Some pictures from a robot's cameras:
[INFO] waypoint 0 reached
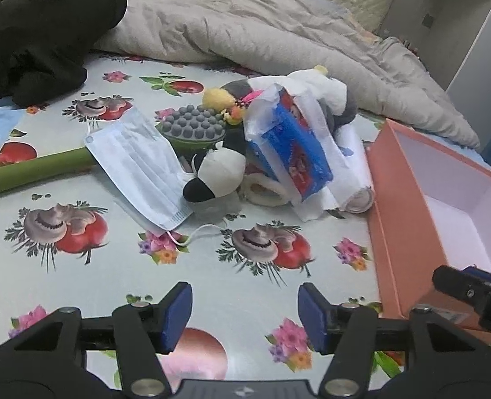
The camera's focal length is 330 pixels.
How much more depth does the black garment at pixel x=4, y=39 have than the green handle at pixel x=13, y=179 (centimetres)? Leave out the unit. 7
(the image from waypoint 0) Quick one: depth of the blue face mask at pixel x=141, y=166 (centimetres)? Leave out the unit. 40
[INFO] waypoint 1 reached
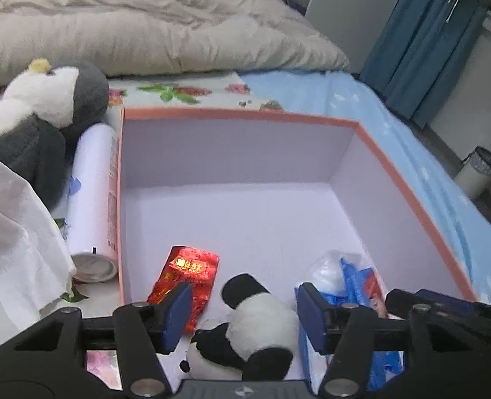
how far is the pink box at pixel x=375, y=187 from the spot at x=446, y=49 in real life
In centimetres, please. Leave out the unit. 196
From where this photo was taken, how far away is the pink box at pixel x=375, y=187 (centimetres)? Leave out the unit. 40
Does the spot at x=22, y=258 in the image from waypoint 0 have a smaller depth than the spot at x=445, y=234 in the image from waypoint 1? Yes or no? Yes
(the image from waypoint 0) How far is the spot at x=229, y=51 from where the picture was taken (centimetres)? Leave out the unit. 70
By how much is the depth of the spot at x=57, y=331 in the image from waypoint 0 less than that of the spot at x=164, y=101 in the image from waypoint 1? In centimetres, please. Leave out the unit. 43
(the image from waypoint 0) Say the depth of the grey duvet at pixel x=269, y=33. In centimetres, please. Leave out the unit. 74
